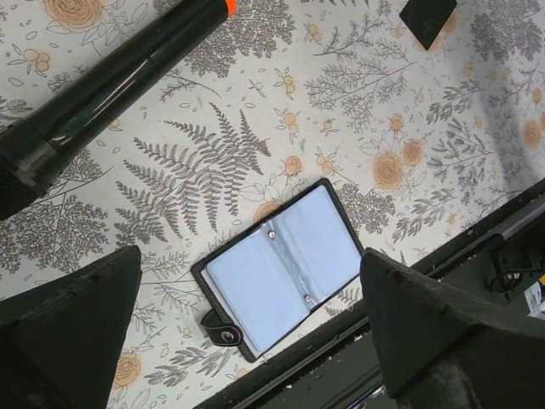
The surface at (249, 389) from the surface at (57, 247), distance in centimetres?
20.4 cm.
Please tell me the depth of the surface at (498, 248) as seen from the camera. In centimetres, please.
46.8 cm.
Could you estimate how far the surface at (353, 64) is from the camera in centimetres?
38.1 cm.
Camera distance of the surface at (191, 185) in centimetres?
30.4 cm.
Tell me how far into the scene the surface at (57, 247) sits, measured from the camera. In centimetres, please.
25.9 cm.
